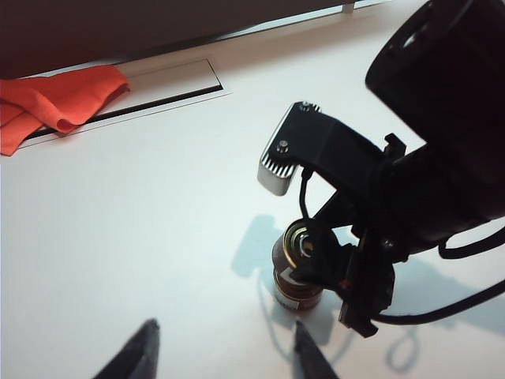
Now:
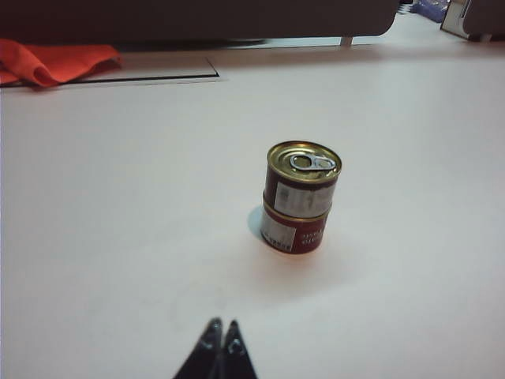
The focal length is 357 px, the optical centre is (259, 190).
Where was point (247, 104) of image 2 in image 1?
[252, 128]
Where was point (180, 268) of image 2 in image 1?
[216, 333]
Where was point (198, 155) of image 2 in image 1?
[215, 206]
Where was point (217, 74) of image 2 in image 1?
[220, 86]
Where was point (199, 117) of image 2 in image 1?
[210, 154]
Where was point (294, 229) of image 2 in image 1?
[298, 302]
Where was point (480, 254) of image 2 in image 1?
[445, 296]
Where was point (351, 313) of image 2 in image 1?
[341, 363]
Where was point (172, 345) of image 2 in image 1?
out of view
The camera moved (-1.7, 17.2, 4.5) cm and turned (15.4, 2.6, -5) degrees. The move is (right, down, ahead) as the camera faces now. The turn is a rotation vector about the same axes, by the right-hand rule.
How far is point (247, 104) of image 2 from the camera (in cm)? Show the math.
In image 1: (252, 128)
Lens distortion: small
With the camera's turn undone = (252, 128) rotated by (-15.4, -2.6, 5) degrees = (237, 223)
Disparity in y = 223 - 104 = 119 px
Pixels from centre = 223 - 190 = 33 px
Depth = (focal length * move down - pixels from centre * move ahead) / disparity = (357 * 17.2 - 33 * 4.5) / 119 = (6140.4 - 148.5) / 119 = 5991.9 / 119 = 50.4 cm
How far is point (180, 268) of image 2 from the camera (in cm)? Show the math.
In image 1: (216, 333)
Lens distortion: small
With the camera's turn undone = (216, 333) rotated by (-15.4, -2.6, 5) degrees = (172, 457)
Disparity in y = 457 - 268 = 189 px
Pixels from centre = 457 - 190 = 267 px
Depth = (focal length * move down - pixels from centre * move ahead) / disparity = (357 * 17.2 - 267 * 4.5) / 189 = (6140.4 - 1201.5) / 189 = 4938.9 / 189 = 26.1 cm
